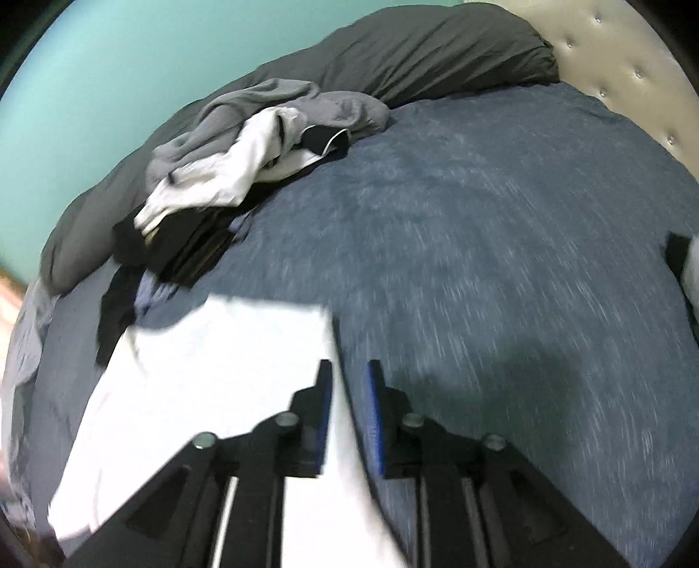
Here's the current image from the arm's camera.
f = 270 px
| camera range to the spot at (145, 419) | 22.7 centimeters |
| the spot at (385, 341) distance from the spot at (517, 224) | 17.0 centimeters |
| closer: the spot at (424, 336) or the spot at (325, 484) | the spot at (325, 484) |
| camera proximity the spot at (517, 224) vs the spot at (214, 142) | the spot at (517, 224) |
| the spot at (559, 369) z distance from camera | 14.7 centimeters |
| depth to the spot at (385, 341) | 21.0 centimeters |
